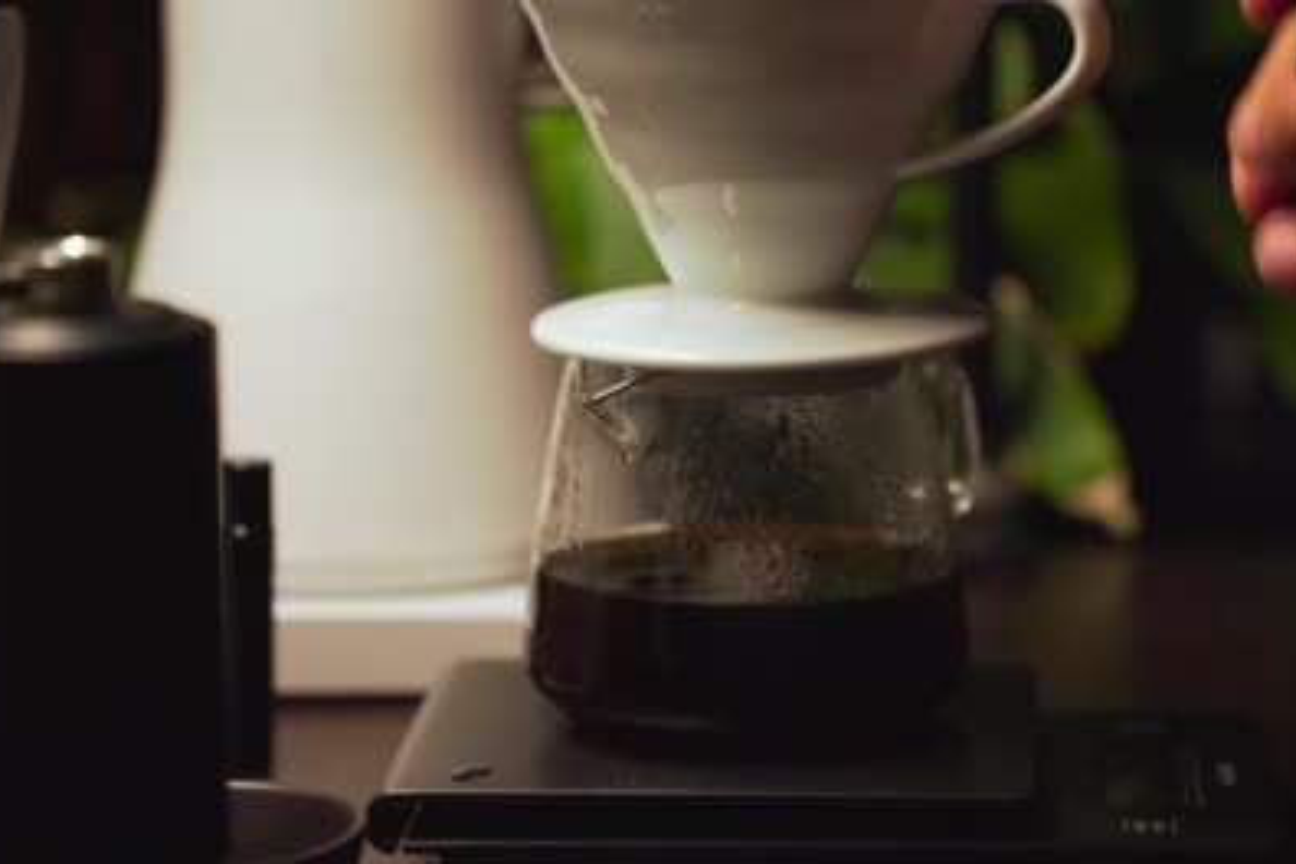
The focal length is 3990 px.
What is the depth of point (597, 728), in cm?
80.4
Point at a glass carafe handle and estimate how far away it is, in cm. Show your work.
Location: (957, 430)
Opposite edges: (944, 358), (970, 508)
Span in pixels = √((970 - 944)² + (508 - 358)²) = 152 px
Actual span ≈ 3.7 cm
Distance from the camera = focal length · actual span / span in pixels = 3990 · 3.7 / 152 = 97.1 cm
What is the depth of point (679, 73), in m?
0.765
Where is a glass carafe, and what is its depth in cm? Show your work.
Location: (754, 548)
Opposite edges: (535, 590), (967, 505)
Span in pixels = √((967 - 535)² + (590 - 505)²) = 440 px
Actual span ≈ 8.8 cm
Distance from the camera = focal length · actual span / span in pixels = 3990 · 8.8 / 440 = 79.8 cm
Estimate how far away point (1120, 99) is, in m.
1.310
